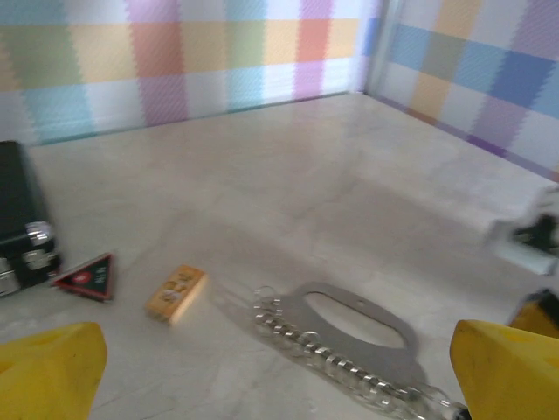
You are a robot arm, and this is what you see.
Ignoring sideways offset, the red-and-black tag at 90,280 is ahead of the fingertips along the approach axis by 0.200 m.
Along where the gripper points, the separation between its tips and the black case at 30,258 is 0.186 m.
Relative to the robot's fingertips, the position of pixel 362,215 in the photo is higher.
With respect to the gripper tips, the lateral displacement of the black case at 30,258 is 0.218 m left.
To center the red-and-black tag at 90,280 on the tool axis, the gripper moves 0.179 m left and 0.133 m down.
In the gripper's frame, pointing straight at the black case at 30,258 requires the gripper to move down.
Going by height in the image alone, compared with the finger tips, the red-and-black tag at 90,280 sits higher.
